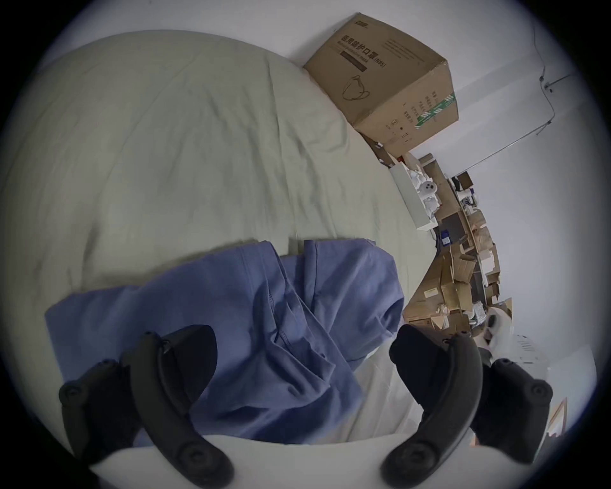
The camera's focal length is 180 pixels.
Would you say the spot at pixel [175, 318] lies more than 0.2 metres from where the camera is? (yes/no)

no

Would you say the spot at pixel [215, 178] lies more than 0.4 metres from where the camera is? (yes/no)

no

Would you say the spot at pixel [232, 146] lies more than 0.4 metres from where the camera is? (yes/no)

no

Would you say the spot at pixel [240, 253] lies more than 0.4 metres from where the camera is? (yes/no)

no

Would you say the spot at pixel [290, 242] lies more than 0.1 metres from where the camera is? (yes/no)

yes

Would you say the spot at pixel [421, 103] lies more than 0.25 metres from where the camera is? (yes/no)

yes

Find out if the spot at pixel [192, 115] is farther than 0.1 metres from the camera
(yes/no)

yes

